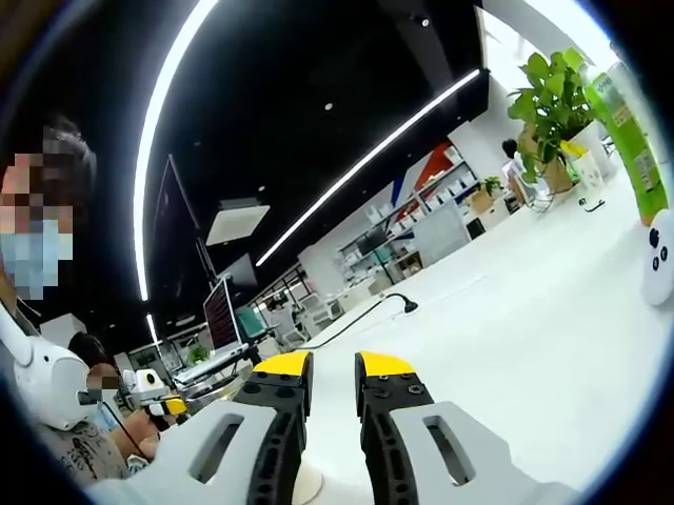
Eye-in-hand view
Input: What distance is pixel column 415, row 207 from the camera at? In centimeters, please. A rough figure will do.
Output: 485
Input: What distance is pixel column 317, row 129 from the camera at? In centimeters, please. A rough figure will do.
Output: 276
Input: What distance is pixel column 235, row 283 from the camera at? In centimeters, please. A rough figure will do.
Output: 199
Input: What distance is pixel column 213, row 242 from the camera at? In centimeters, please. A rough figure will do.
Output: 333
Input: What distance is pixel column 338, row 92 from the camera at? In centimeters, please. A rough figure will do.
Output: 227
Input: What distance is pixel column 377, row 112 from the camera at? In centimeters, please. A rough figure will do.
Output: 293
